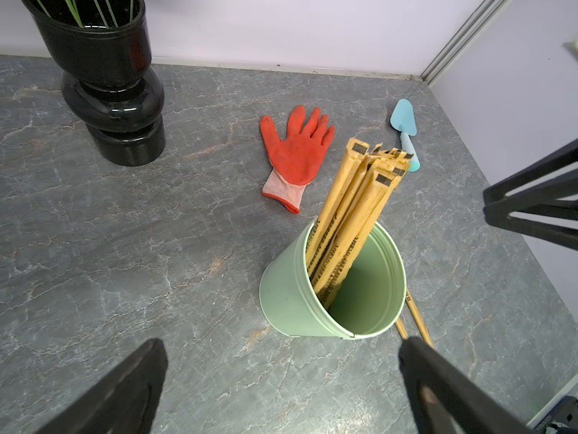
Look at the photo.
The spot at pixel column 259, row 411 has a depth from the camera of 28 cm.
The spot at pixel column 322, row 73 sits 58 cm from the camera.
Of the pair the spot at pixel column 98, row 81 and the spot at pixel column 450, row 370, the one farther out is the spot at pixel column 98, row 81.
